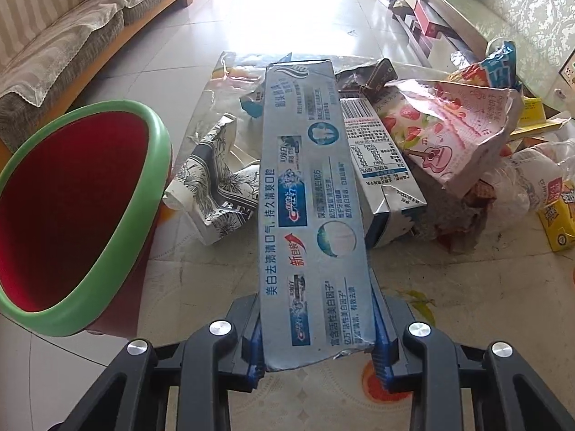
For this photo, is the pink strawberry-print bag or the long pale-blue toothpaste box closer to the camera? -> The long pale-blue toothpaste box
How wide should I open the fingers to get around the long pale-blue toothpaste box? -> About 1.4 in
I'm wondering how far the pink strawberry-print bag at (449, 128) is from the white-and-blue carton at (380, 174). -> About 2.1 in
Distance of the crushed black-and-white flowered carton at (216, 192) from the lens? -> About 7.2 in
